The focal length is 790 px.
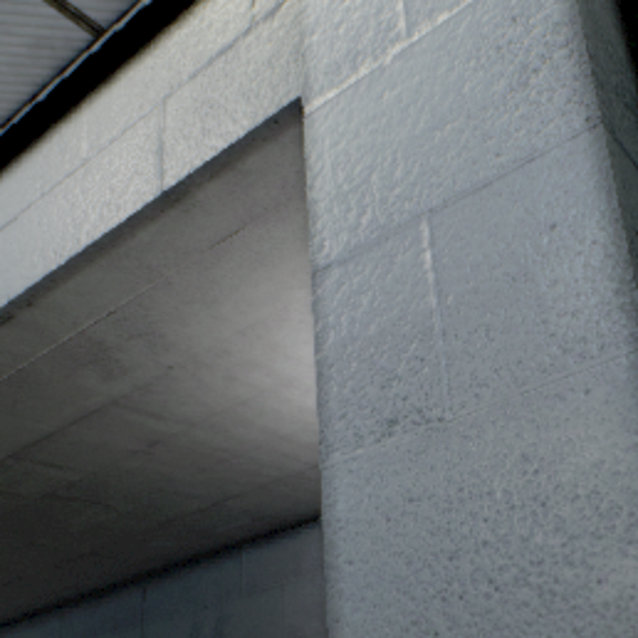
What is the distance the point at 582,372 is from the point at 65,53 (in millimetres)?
3119

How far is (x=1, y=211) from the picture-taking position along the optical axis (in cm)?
386

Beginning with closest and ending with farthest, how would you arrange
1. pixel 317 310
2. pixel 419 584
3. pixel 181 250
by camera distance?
pixel 419 584
pixel 317 310
pixel 181 250

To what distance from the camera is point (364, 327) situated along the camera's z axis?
64.7 inches

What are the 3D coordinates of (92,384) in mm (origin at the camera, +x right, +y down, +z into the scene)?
(-1047, 354, 4109)

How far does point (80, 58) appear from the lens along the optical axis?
12.5 ft

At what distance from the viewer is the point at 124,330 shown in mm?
3690

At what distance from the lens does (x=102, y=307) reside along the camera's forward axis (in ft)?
11.6

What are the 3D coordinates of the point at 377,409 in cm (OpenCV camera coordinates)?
(12, 18, 153)

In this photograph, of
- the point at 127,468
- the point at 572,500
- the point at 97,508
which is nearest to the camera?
the point at 572,500

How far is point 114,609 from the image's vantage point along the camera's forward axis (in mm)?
7474

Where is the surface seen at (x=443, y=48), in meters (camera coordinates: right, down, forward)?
(0.28, -0.55, 1.79)

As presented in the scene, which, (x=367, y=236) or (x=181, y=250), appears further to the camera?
(x=181, y=250)

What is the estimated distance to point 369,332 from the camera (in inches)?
64.1

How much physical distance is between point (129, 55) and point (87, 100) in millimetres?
300

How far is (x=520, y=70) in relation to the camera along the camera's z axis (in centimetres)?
160

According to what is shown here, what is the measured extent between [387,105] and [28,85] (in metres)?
2.53

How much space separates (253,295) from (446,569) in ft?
7.52

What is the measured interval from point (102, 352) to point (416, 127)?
8.05 ft

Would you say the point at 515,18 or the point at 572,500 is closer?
the point at 572,500

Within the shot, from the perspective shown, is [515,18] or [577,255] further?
[515,18]

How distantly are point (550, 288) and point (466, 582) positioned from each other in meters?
0.53

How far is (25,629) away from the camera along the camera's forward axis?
840 cm
